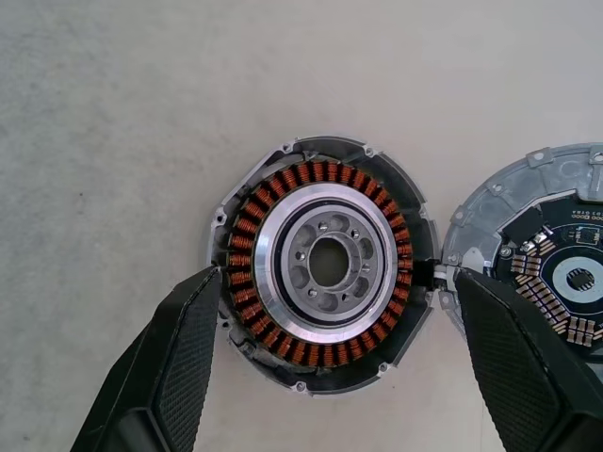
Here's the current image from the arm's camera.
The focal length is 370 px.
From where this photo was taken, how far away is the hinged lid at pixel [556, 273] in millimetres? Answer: 128 millimetres
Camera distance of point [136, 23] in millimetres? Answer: 142 millimetres
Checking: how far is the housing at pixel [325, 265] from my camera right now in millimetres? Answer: 148 millimetres
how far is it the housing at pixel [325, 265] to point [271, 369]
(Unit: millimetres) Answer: 44 millimetres
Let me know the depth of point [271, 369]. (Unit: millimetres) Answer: 137 millimetres
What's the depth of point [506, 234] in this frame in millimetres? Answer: 135 millimetres
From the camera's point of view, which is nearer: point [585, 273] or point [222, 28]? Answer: point [585, 273]
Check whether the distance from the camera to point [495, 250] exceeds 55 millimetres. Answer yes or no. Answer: yes
